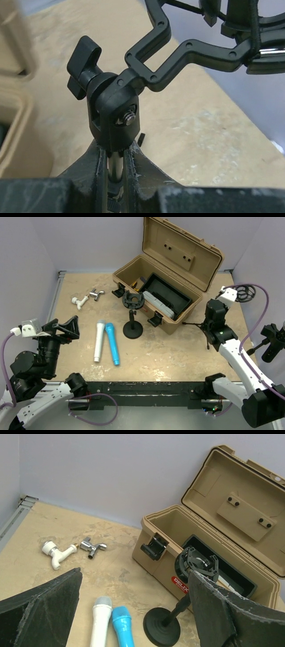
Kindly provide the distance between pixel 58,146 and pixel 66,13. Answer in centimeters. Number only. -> 30.0
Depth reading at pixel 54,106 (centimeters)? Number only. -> 39.8
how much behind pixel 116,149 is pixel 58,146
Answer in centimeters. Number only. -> 25.0
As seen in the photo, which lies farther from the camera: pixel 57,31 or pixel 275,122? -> pixel 57,31
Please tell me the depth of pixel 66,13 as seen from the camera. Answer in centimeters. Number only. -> 50.1
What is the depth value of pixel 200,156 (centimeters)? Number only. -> 37.9
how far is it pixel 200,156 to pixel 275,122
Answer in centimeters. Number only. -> 13.7
